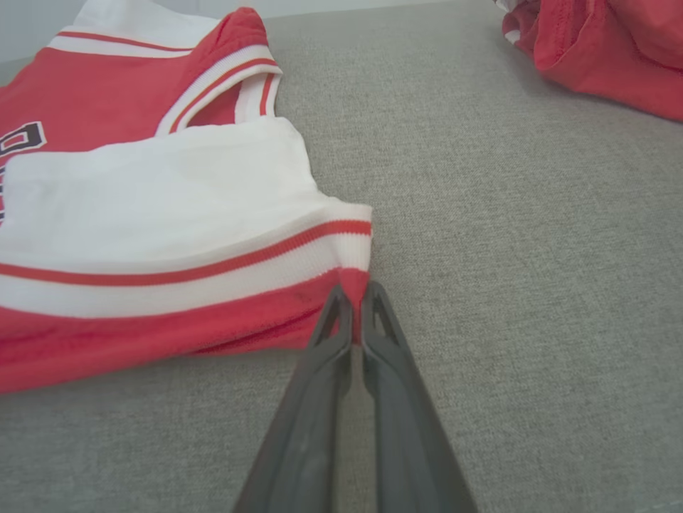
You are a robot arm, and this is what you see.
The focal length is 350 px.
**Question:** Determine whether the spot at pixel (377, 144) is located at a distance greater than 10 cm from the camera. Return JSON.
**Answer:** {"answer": true}

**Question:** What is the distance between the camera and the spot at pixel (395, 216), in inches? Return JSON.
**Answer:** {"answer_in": 5.9}

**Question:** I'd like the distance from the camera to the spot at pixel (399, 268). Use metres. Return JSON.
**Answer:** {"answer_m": 0.135}

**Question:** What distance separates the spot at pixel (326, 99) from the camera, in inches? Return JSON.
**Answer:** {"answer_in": 8.4}

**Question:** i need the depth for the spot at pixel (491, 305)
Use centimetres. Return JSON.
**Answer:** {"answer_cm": 12.3}

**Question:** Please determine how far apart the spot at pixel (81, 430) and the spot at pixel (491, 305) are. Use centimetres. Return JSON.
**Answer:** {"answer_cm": 14.3}

